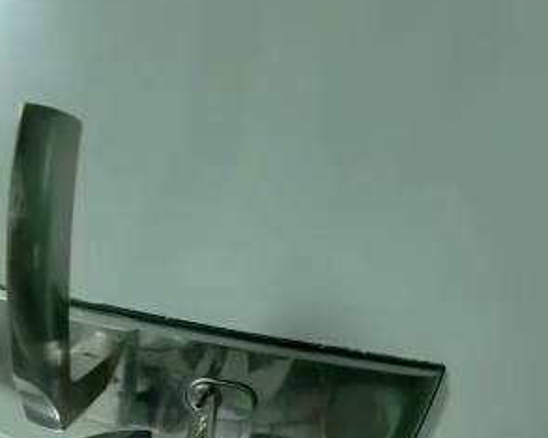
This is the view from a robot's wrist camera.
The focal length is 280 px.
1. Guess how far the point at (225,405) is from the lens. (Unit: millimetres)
126 mm.
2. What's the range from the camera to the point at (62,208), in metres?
0.086 m.
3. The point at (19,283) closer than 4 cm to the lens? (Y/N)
N.
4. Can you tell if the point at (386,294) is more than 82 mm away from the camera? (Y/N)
Y.
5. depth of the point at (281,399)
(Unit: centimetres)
13.2 cm.
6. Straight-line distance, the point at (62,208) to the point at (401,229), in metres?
0.156 m.
